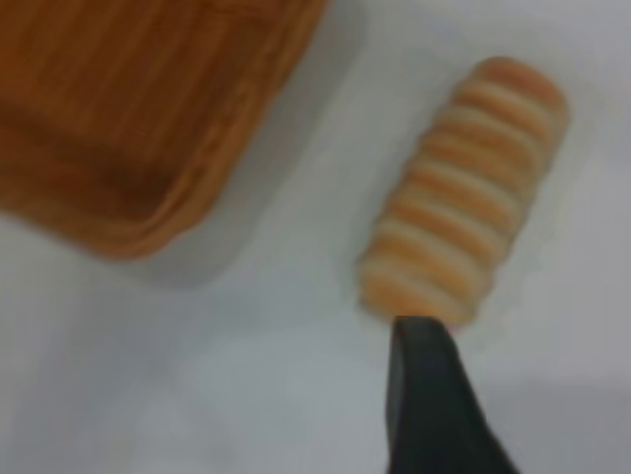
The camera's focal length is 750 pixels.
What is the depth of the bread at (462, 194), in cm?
34.6
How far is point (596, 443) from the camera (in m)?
0.346
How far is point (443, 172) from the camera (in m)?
0.364
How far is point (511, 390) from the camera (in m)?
0.361
